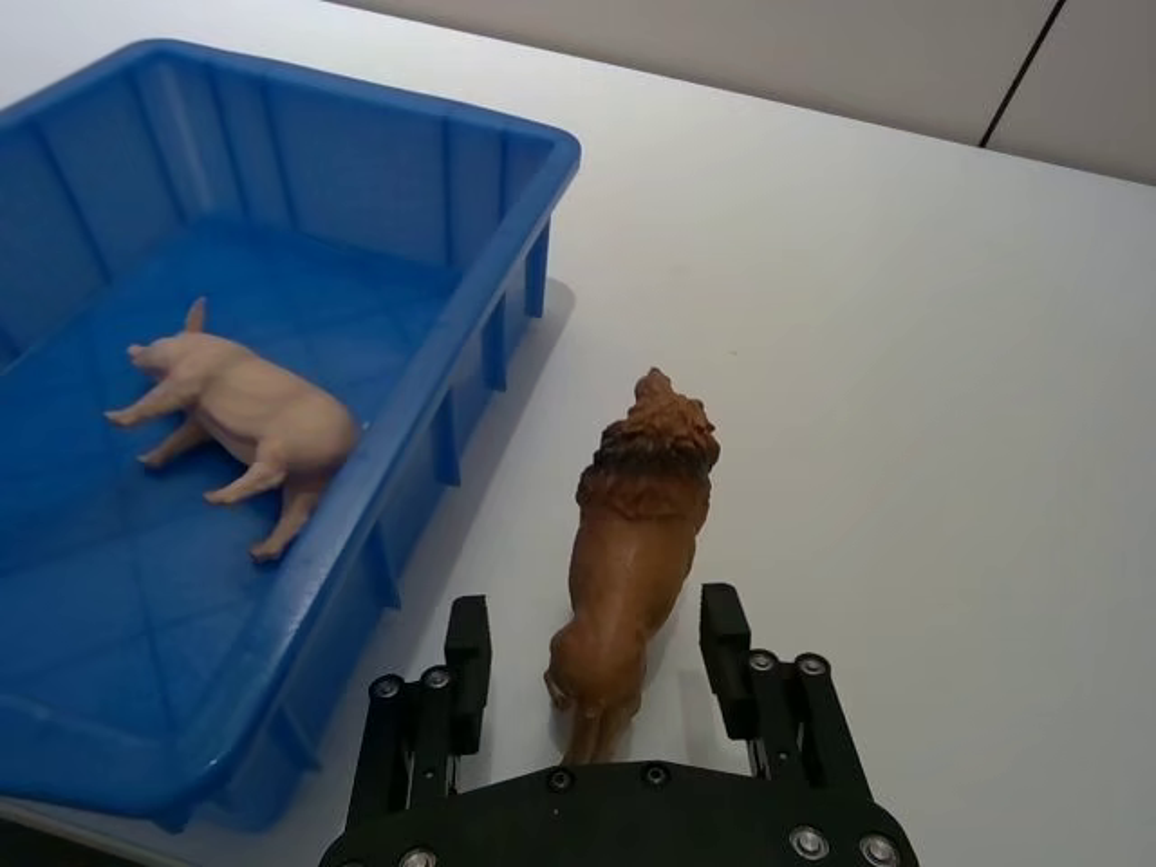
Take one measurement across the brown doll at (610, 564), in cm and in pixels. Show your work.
Real span ≈ 2.8 cm
Edge pixels: (571, 553), (682, 586)
Span in pixels = √((682 - 571)² + (586 - 553)²) = 116 px
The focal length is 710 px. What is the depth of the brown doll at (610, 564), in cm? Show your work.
Distance = focal length × real span / span in pixels = 710 × 2.8 / 116 = 17.1 cm
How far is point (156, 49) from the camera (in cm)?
27.1
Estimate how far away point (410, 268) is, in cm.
30.8
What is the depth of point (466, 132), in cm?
26.4
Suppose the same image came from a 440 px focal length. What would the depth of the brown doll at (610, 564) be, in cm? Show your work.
Distance = focal length × real span / span in pixels = 440 × 2.8 / 116 = 10.6 cm
